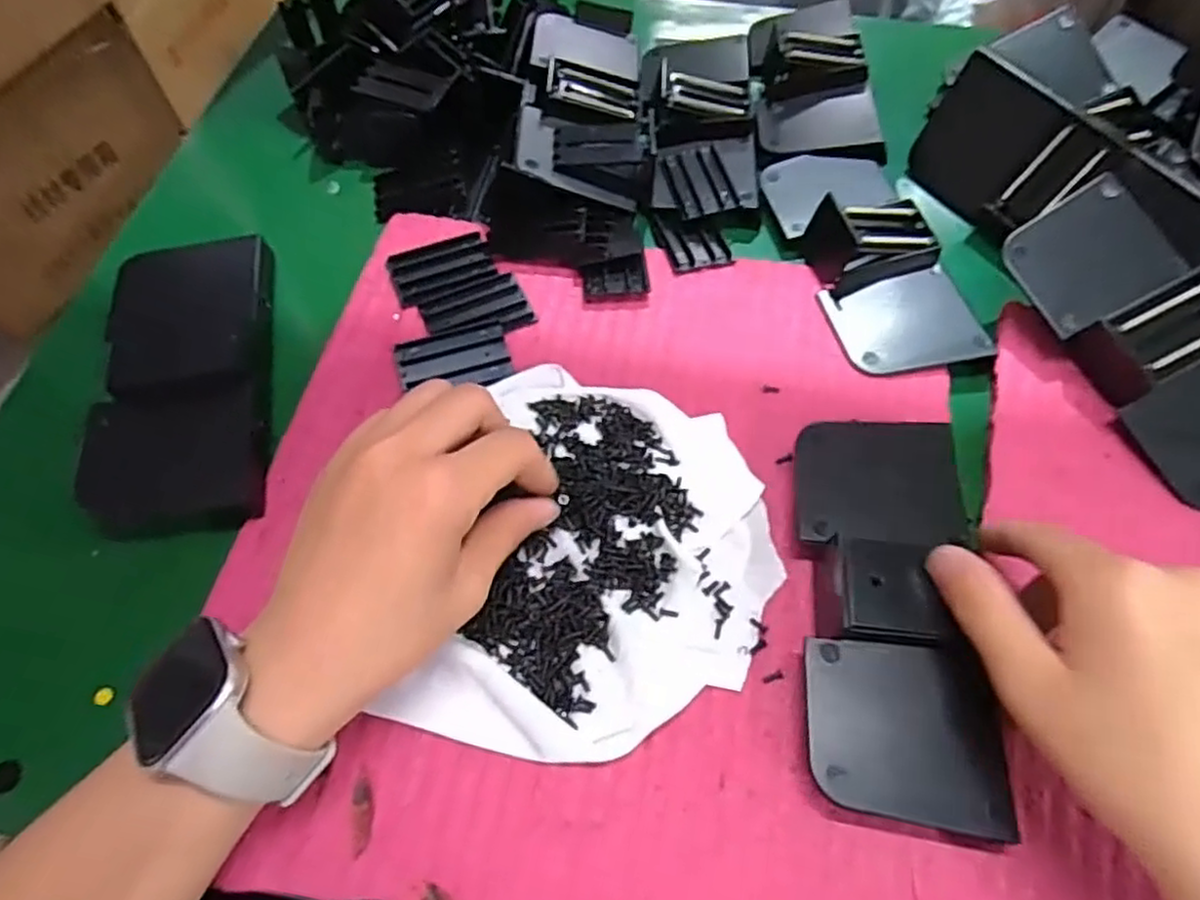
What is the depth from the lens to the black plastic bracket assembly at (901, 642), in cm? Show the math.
Opposite edges: (853, 421), (917, 826)
Real size parallel to the image plane ≈ 16.0 cm
Size in the image = √((917 - 853)² + (826 - 421)²) = 410 px
Focal length ≈ 710 px
Depth = focal length · real size / size in the image = 710 · 16.0 / 410 = 27.7 cm
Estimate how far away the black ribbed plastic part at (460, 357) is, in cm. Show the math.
Opposite edges: (397, 370), (508, 350)
Real size parallel to the image plane ≈ 5.6 cm
Size in the image = √((508 - 397)² + (370 - 350)²) = 113 px
Depth = focal length · real size / size in the image = 710 · 5.6 / 113 = 35.2 cm
